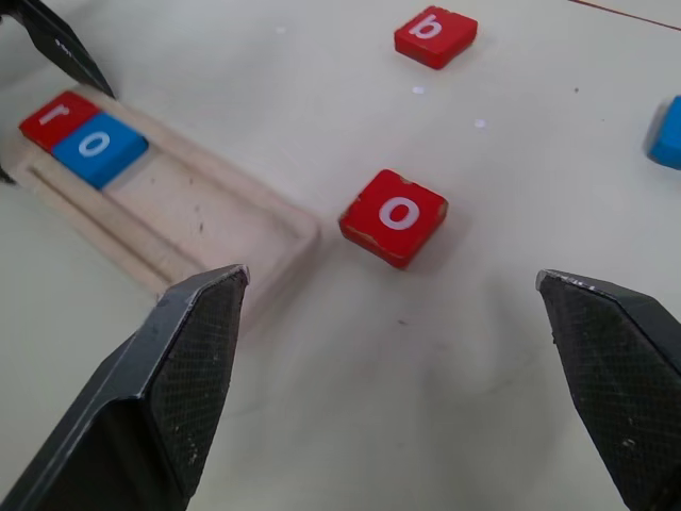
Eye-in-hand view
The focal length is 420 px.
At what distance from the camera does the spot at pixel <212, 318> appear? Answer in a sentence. From the lens, the spot at pixel <212, 318> is about 8.1 cm away.
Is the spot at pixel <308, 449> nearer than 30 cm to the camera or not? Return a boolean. true
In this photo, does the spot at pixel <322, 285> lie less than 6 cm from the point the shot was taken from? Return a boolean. false
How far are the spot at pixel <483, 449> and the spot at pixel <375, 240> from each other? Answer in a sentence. Taking depth into account, the spot at pixel <483, 449> and the spot at pixel <375, 240> are 7.3 cm apart.
